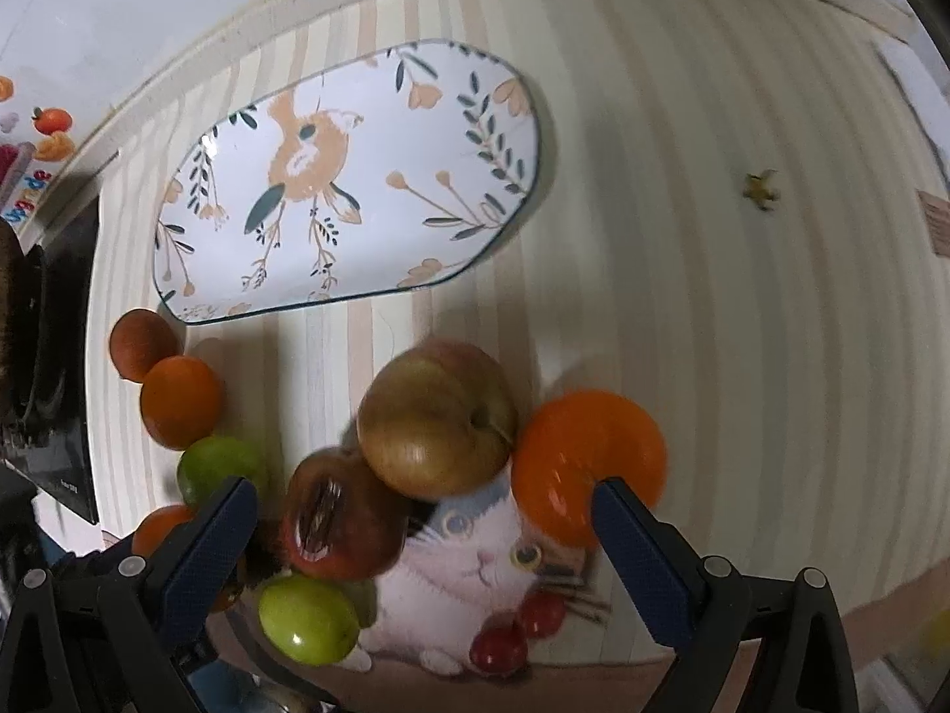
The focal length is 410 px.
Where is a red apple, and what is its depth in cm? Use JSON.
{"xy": [341, 522], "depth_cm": 15.5}
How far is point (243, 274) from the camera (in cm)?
24.2
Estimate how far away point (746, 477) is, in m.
0.147
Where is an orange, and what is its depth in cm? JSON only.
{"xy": [584, 463], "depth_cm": 13.3}
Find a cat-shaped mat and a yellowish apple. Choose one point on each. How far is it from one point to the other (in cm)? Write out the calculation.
Cat-shaped mat: at (479, 574), depth: about 19.1 cm
Yellowish apple: at (436, 420), depth: about 14.2 cm
Gap in the image plane: about 9.4 cm
Depth gap = 19.1 - 14.2 = 4.9 cm
Distance = sqrt(gap in the image plane^2 + depth gap^2) = sqrt(9.4^2 + 4.9^2) = 10.6 cm
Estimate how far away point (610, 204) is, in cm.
17.5
